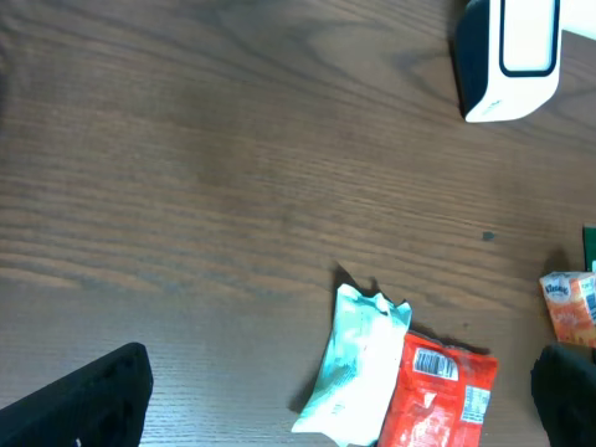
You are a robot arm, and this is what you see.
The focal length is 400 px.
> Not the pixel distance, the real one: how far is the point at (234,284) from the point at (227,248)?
Around 0.031m.
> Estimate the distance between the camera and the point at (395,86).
Around 0.412m.
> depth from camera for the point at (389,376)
Around 0.349m.
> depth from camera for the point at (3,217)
Around 0.324m.
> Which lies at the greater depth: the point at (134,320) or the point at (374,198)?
The point at (374,198).
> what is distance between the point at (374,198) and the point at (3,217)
Around 0.304m.
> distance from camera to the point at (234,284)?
Around 0.353m.
